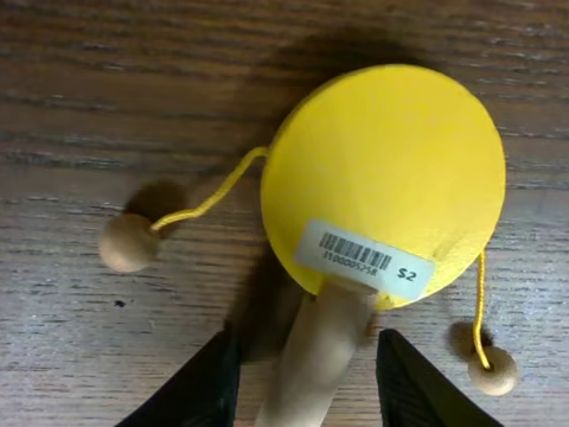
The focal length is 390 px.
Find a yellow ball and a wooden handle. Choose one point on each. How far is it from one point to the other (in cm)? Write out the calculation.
Yellow ball: pixel (128, 241), depth ≈ 8.2 cm
Wooden handle: pixel (334, 316), depth ≈ 7.9 cm
Difference in the image plane ≈ 4.6 cm
Depth difference = 8.2 − 7.9 = 0.3 cm
Distance = √(difference in the image plane² + depth difference²) = √(4.6² + 0.3²) = 4.6 cm
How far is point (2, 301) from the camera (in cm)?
8.9
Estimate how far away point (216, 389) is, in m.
0.074
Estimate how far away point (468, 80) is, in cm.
8.0
